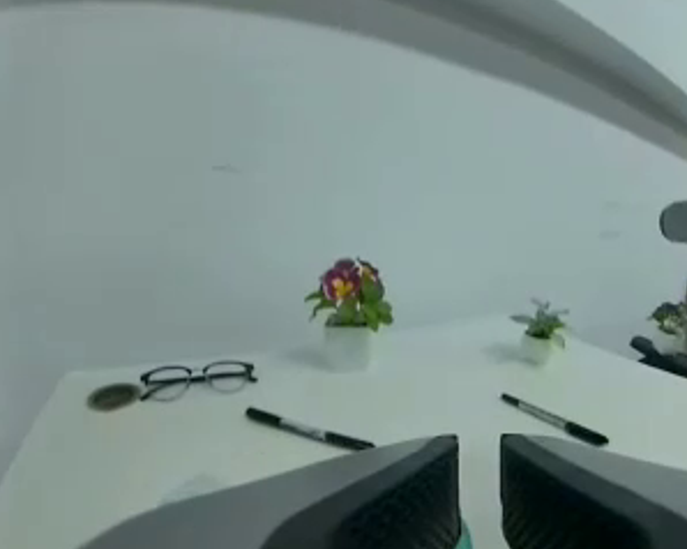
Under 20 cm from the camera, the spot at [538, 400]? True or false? false
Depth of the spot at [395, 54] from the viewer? 65.6 cm
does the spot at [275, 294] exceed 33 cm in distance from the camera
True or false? true
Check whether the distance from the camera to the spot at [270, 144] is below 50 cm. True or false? false
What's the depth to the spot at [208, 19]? 57.5 cm
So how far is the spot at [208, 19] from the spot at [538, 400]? 81.2 cm
